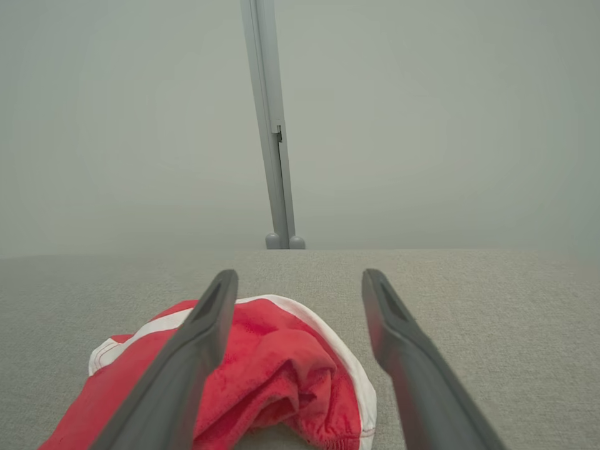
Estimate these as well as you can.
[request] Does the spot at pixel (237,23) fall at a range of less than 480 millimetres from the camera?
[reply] No
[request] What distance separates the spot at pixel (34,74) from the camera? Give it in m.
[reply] The z-distance from the camera to the spot at pixel (34,74) is 0.701 metres.
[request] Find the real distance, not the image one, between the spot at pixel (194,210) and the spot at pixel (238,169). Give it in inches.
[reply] As the crow flies, the spot at pixel (194,210) to the spot at pixel (238,169) is 6.8 inches.
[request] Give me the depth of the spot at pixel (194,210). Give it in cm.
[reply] The estimated depth of the spot at pixel (194,210) from the camera is 80.4 centimetres.
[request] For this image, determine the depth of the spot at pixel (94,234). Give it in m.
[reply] The spot at pixel (94,234) has a depth from the camera of 0.881 metres.
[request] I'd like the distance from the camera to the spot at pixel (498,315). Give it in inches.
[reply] From the lens, the spot at pixel (498,315) is about 11.8 inches away.
